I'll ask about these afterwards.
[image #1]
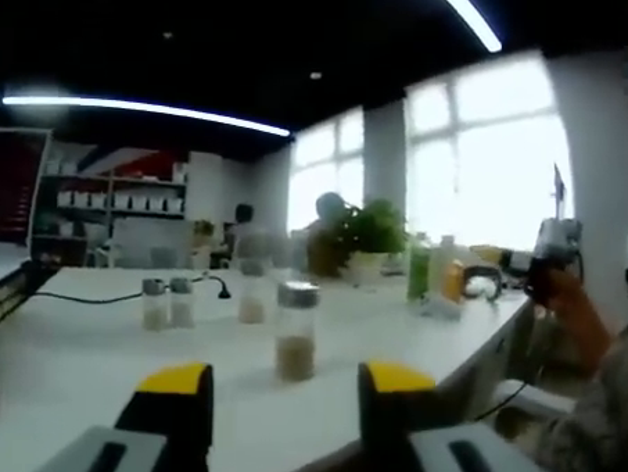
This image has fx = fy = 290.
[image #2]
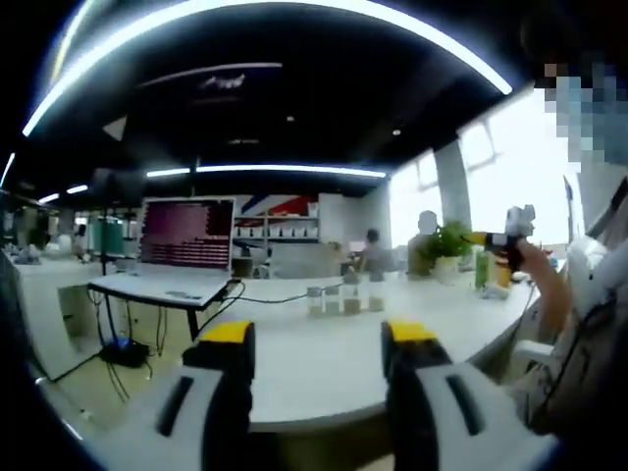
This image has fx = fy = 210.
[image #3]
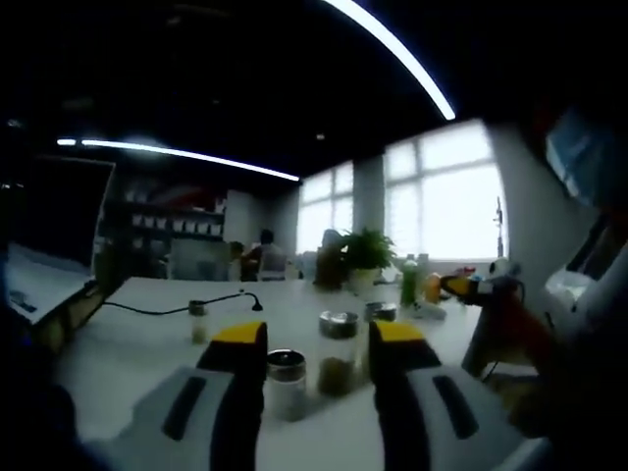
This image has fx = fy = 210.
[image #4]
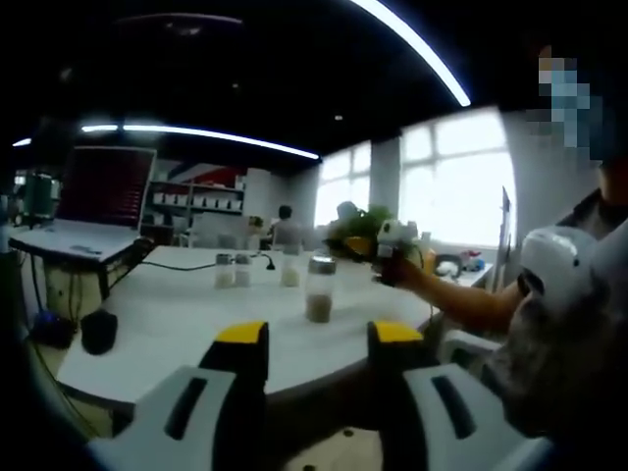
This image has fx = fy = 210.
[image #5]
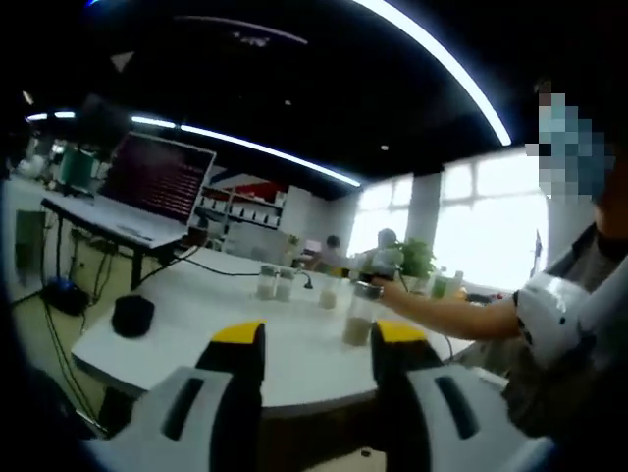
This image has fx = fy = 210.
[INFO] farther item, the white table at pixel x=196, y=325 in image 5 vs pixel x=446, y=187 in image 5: Pixel x=446, y=187 in image 5.
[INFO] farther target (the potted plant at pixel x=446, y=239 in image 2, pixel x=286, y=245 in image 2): Pixel x=286, y=245 in image 2.
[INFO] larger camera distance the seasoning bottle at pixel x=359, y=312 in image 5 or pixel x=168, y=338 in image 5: The seasoning bottle at pixel x=359, y=312 in image 5.
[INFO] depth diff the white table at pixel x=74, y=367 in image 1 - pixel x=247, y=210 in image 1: -3.00 m.
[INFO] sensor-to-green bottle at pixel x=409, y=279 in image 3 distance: 0.72 m.
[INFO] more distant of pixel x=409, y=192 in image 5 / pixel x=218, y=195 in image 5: Pixel x=218, y=195 in image 5.
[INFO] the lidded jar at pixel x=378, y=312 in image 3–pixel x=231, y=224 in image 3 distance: 5.34 m.
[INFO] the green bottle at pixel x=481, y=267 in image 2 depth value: 0.65 m.
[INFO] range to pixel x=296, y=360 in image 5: 0.26 m.
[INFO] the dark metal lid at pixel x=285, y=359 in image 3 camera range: 0.19 m.
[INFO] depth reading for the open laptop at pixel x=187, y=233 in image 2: 0.53 m.
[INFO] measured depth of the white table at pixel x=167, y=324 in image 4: 0.25 m.
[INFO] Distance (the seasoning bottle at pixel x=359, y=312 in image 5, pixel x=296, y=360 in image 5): 0.16 m.
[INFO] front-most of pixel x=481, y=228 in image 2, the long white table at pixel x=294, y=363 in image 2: The long white table at pixel x=294, y=363 in image 2.
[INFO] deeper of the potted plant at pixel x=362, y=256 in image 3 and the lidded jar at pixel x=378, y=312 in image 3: The potted plant.
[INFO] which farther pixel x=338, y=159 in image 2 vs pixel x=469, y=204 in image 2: Pixel x=338, y=159 in image 2.
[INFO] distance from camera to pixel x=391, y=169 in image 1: 3.13 m.
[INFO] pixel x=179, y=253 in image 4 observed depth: 0.87 m.
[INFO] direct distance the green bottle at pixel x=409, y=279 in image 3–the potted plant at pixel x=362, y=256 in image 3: 0.43 m.
